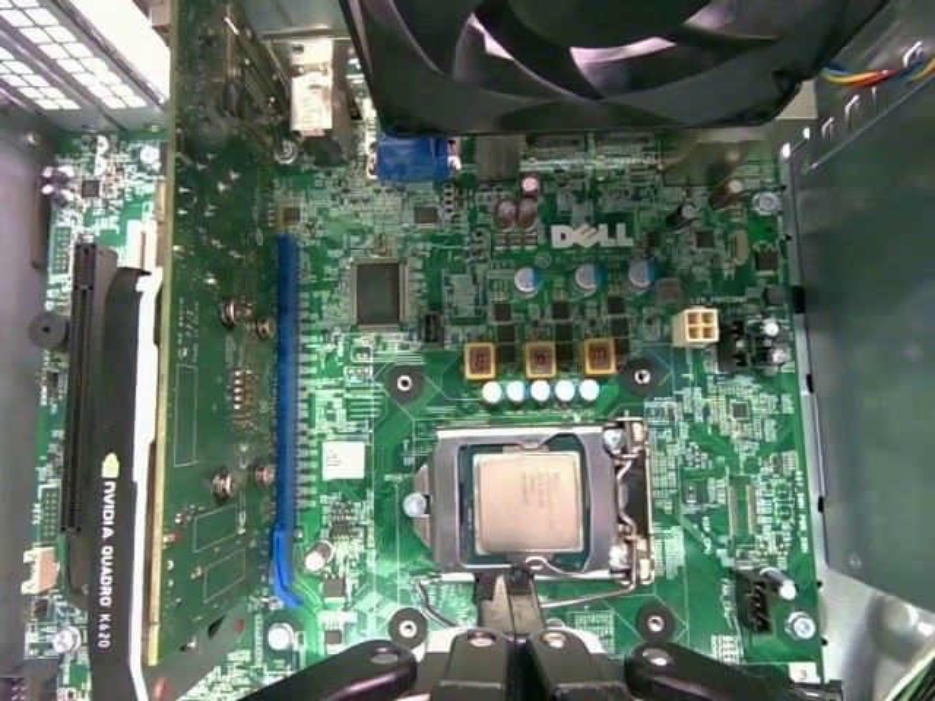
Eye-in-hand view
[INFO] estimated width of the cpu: 1.3 inches
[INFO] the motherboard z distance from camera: 7.5 inches
